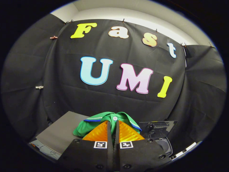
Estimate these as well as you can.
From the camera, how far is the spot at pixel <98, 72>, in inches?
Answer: 28.5 in
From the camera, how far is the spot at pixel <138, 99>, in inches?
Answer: 31.9 in
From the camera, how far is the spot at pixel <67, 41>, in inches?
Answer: 24.0 in
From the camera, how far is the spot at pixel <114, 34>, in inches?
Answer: 25.6 in
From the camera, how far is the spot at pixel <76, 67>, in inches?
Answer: 27.4 in
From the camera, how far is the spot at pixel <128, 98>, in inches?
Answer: 31.7 in
